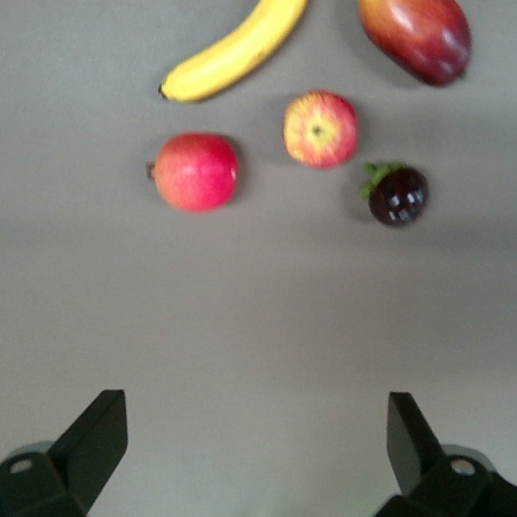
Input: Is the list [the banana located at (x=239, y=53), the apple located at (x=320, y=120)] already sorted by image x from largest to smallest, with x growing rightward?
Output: no
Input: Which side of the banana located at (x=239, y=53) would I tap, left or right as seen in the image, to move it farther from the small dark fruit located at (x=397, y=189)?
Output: right
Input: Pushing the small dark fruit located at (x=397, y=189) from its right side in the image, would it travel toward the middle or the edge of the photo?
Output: the middle
